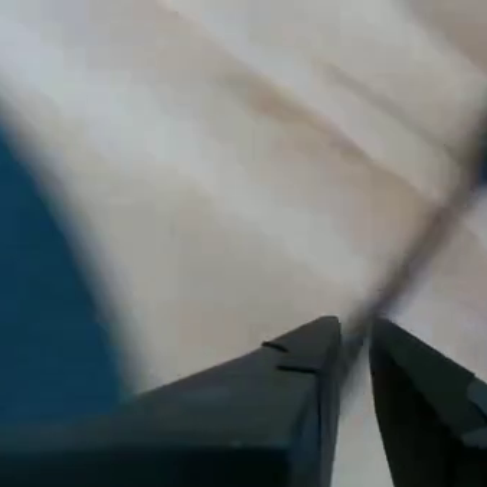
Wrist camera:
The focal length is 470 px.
What's the distance from the claw tips to the thin metal utensil handle at pixel column 424, row 260?
6.1 centimeters
